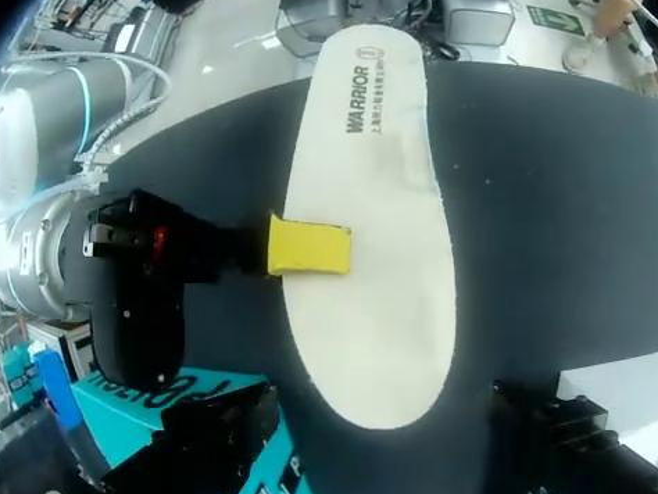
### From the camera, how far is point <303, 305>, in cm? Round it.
14

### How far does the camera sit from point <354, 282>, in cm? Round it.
14

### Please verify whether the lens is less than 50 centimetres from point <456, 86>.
Yes

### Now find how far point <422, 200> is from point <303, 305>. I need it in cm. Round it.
8

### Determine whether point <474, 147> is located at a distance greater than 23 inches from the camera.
No

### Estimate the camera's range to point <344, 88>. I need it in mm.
152

